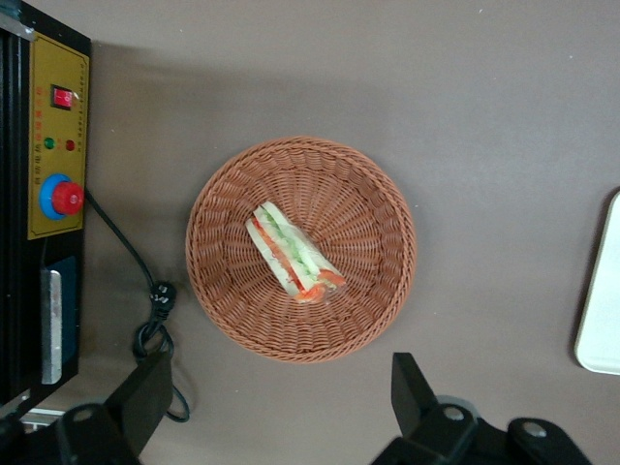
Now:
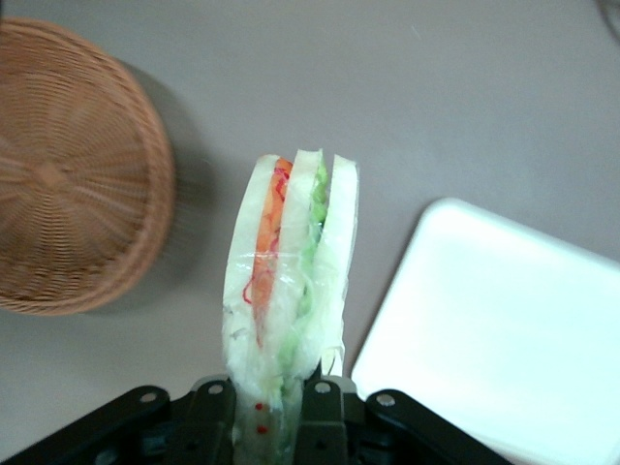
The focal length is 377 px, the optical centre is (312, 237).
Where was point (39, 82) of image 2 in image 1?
[282, 180]
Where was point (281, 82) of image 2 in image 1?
[467, 129]
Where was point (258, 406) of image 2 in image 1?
moved
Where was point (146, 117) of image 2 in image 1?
[389, 185]
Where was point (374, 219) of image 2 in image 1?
[566, 218]
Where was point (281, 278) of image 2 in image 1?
out of view
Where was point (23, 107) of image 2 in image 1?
[273, 201]
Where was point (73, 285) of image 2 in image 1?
[336, 331]
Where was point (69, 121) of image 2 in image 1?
[309, 203]
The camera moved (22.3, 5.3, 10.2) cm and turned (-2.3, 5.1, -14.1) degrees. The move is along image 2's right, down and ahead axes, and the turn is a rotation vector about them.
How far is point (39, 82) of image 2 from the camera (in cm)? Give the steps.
In image 1: (282, 180)
Lens distortion: small
With the camera's turn undone = (282, 180) rotated by (2.3, -5.1, 14.1) degrees = (265, 154)
Shift in x = 265 - 39 = 226 px
Pixels from centre = 265 - 312 = -47 px
Depth = (focal length × move right - pixels from centre × move ahead) / shift = (377 × 22.3 - (-47) × 10.2) / 226 = (8407.1 - (-479.4)) / 226 = 8886.5 / 226 = 39.3 cm
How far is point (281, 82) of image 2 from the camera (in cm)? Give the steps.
In image 1: (467, 129)
Lens distortion: small
With the camera's turn undone = (467, 129) rotated by (2.3, -5.1, 14.1) degrees = (453, 153)
Shift in x = 453 - 281 = 172 px
Pixels from centre = 453 - 312 = 141 px
Depth = (focal length × move right - pixels from centre × move ahead) / shift = (377 × 22.3 - 141 × 10.2) / 172 = (8407.1 - 1438.2) / 172 = 6968.9 / 172 = 40.5 cm
